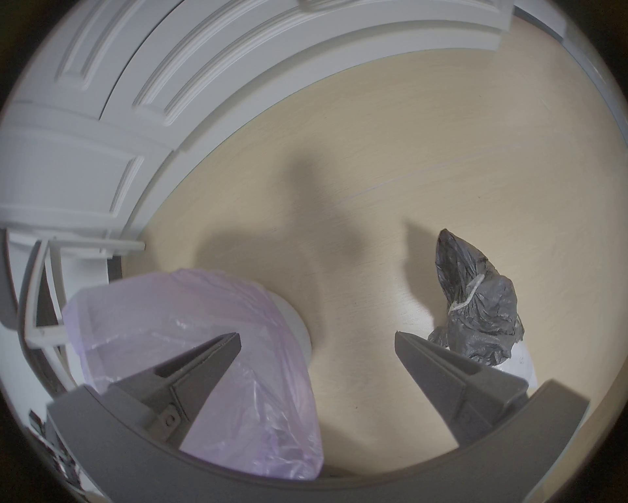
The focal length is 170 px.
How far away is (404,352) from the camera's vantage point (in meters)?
0.076

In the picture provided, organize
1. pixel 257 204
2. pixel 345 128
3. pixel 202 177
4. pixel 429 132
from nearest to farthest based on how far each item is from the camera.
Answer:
pixel 429 132, pixel 345 128, pixel 257 204, pixel 202 177

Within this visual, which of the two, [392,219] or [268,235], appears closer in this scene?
[392,219]

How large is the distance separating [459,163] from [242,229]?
14.20 inches

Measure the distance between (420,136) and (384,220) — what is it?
0.139 meters

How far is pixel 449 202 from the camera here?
0.179 metres

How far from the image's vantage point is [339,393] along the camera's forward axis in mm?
226

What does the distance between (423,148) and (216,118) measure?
0.370 m

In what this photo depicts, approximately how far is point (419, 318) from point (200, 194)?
0.489 m

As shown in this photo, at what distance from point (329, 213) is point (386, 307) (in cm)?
15.1

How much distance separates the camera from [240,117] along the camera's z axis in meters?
0.272

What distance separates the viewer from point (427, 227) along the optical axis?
0.190 m

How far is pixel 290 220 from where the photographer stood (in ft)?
0.852

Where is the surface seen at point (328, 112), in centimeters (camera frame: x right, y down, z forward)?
(2.5, -23.5, 23.6)

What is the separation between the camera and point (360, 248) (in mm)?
222

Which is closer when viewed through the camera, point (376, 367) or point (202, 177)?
point (376, 367)

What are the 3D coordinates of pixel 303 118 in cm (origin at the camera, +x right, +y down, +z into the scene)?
(-1.7, -23.7, 25.2)

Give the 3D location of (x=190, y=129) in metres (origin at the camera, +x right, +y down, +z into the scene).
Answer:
(-0.244, -0.241, 0.242)

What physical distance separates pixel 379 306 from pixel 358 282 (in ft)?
0.141

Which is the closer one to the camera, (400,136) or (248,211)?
(400,136)

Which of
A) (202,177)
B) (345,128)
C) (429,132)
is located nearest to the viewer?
(429,132)

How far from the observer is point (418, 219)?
194 mm

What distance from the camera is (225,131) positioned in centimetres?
29.2
